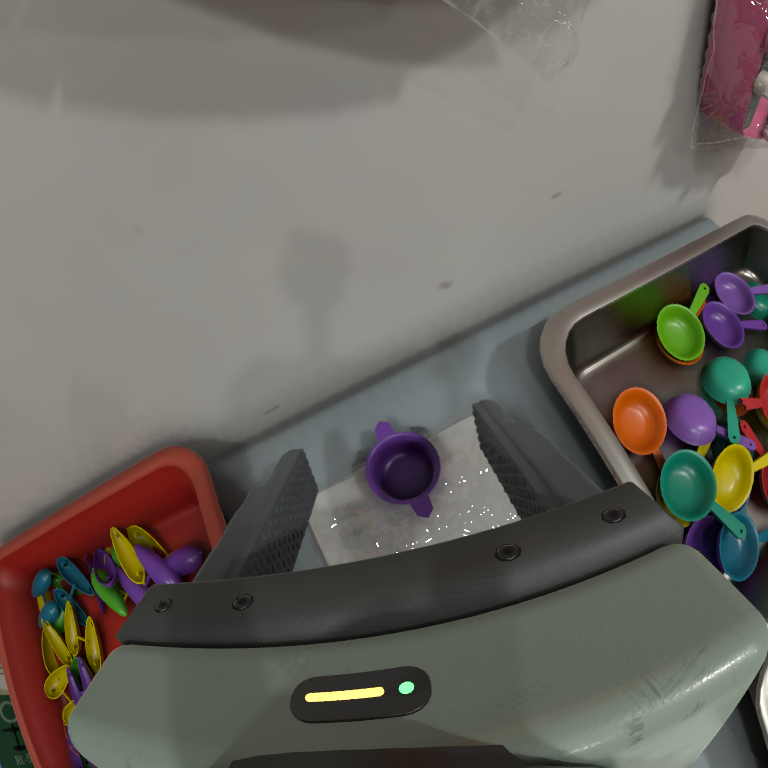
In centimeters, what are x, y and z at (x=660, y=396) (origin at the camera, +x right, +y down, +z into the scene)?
(18.1, 0.8, 21.7)

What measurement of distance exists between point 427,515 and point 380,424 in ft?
0.19

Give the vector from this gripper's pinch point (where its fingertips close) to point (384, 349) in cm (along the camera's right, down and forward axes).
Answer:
(-0.4, -5.2, 6.4)

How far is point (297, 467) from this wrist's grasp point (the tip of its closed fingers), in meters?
0.04

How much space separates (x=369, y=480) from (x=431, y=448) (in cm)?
3.7

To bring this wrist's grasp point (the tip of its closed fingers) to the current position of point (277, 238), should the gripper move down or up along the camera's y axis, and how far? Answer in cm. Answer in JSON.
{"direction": "up", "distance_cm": 8.9}

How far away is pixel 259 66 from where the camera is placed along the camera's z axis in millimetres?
90

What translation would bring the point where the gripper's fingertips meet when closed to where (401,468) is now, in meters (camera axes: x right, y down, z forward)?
(0.006, 0.018, 0.042)

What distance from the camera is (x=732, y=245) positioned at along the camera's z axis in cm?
21.5

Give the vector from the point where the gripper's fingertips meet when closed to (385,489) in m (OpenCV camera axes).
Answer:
(-0.003, 0.029, 0.036)

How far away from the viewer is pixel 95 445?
0.632 ft

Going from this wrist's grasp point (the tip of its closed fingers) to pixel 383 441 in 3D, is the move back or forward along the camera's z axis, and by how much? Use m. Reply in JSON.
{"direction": "forward", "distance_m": 0.033}

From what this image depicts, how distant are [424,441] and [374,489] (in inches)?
1.46

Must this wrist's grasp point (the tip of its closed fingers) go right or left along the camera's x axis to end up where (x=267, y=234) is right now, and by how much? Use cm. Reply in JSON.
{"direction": "left", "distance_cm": 5.0}

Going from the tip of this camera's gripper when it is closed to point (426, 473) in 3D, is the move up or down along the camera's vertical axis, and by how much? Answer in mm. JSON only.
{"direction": "down", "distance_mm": 20}

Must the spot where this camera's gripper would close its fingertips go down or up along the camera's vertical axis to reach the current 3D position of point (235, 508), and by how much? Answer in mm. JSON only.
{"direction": "down", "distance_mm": 51}

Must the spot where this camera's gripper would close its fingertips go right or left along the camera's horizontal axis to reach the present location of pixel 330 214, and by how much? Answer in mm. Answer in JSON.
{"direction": "left", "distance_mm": 26}

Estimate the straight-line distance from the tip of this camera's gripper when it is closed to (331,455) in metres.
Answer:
0.07

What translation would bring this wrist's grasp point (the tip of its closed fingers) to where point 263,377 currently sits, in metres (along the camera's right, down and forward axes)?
(-0.072, -0.034, 0.034)

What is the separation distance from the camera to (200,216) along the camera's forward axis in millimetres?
124
